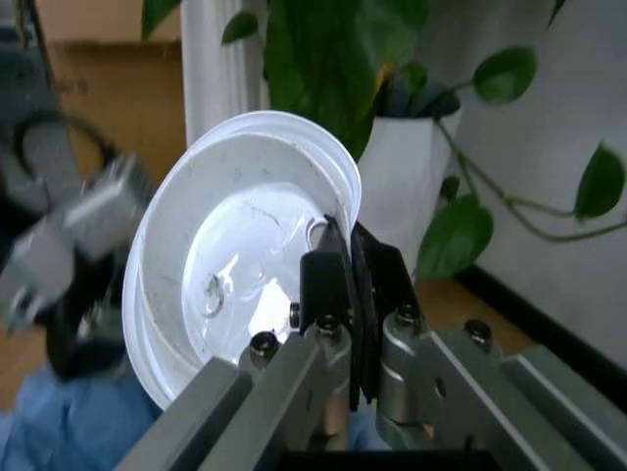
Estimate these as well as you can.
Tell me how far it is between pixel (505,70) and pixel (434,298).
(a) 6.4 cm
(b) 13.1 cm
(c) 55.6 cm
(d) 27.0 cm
c
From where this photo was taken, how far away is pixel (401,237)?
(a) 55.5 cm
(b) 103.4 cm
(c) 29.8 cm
a
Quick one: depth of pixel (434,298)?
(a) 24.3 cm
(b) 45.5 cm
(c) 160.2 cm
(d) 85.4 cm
d
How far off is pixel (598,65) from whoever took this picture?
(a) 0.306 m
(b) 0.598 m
b
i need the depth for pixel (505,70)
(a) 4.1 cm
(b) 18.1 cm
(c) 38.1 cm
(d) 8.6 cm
c
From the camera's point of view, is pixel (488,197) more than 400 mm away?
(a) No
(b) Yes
b
